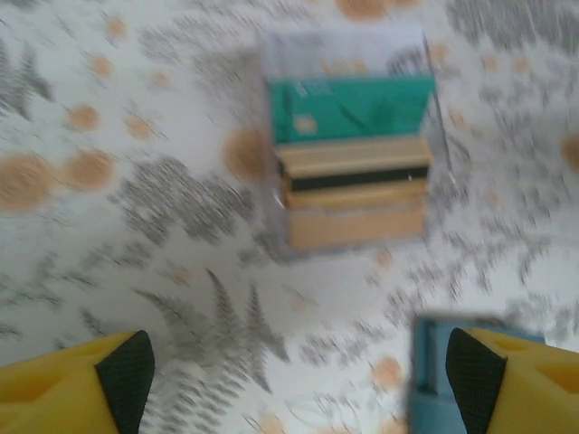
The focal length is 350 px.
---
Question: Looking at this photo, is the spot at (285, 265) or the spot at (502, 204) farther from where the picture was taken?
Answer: The spot at (502, 204).

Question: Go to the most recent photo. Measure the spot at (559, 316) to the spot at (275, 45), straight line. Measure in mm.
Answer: 249 mm.

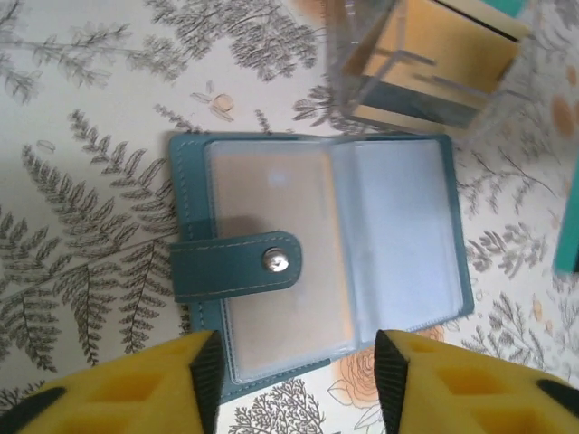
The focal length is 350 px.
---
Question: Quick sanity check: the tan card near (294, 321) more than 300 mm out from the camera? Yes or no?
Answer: No.

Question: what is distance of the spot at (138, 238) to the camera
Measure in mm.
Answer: 128 mm.

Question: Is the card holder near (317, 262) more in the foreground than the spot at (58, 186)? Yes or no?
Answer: No.

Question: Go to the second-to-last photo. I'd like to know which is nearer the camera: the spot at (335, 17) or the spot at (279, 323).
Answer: The spot at (279, 323).

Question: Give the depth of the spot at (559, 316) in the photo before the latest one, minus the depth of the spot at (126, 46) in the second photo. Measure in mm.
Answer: 98 mm.

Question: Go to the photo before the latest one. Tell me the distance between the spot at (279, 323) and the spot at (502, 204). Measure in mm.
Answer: 181 mm.

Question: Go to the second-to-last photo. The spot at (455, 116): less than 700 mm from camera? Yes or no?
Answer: Yes.

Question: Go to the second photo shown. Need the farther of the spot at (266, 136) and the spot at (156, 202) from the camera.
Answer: The spot at (266, 136).

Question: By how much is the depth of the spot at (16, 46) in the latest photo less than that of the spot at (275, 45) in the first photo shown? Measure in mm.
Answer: 75 mm.

